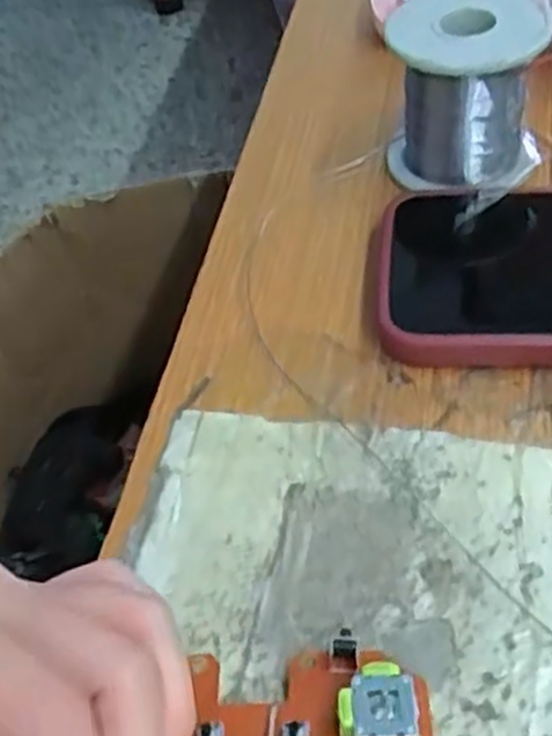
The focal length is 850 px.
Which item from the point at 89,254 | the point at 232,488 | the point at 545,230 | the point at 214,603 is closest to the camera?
the point at 214,603

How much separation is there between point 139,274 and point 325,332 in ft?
1.815

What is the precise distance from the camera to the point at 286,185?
36.7 centimetres

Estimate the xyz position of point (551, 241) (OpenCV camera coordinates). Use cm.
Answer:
(11.8, -5.4, 36.7)

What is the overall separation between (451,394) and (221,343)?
0.087m

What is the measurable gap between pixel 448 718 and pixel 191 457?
114 millimetres

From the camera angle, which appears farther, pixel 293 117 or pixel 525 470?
pixel 293 117

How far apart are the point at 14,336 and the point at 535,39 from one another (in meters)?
0.647

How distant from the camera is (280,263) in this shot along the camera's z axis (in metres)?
0.339

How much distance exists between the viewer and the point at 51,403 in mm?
891

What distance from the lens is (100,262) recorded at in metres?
0.830

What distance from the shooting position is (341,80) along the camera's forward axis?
16.71 inches

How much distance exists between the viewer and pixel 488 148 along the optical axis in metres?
0.349

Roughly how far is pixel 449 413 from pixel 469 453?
0.057 ft

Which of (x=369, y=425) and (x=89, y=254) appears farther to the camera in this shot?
(x=89, y=254)

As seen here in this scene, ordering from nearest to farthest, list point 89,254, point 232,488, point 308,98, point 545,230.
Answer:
point 232,488
point 545,230
point 308,98
point 89,254

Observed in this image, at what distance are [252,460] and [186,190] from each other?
21.73 inches

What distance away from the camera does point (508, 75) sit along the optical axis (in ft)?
1.069

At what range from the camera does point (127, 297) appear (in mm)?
855

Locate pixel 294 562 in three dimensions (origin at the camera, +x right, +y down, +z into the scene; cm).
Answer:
(0.6, 5.9, 25.7)

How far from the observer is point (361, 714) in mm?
211

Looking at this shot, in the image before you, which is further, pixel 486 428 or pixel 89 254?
pixel 89 254

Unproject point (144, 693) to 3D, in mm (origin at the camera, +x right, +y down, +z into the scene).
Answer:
(-28, 69, 181)
